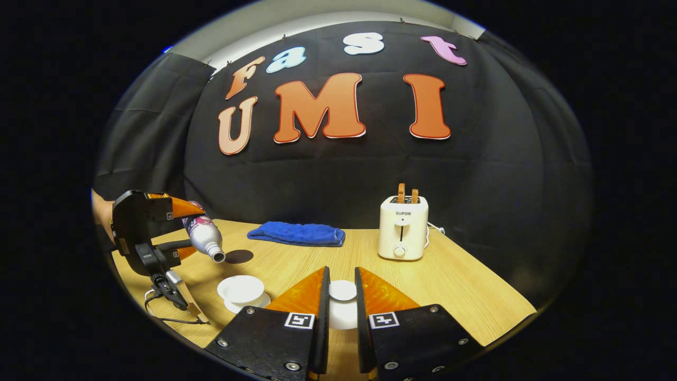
How far is point (208, 194) beyond the table at (455, 286) as seen from the camera? Use cm. Round it. 55 centimeters
distance from the table at (455, 286) to point (293, 98)? Use cm. Round it. 85 centimeters
How far is it from point (396, 304) over to point (323, 127)? Use cm. Round it. 62 centimeters
For this image, determine the depth of point (323, 127). Use cm. Round it. 57 centimeters
Please compare point (396, 304) and point (345, 101) and say which is nearer to the camera. point (396, 304)
How far from the camera would you say point (293, 98) is? Use cm. Round it. 58 centimeters
